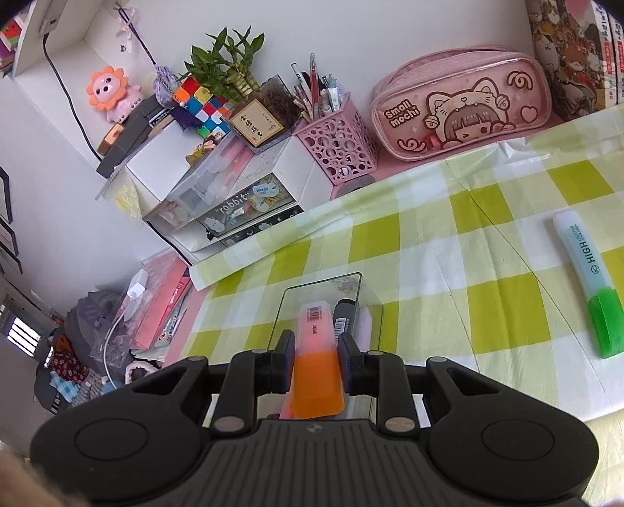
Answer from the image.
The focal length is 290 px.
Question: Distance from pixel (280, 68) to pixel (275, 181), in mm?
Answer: About 181 mm

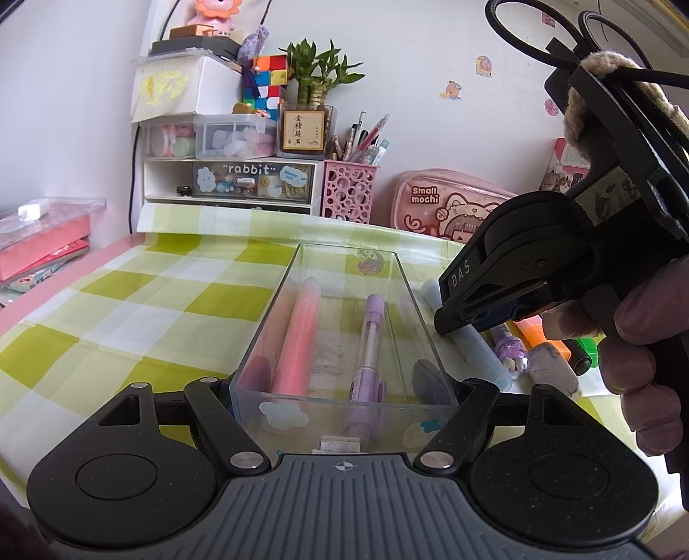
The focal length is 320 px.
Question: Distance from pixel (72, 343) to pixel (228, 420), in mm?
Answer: About 161 mm

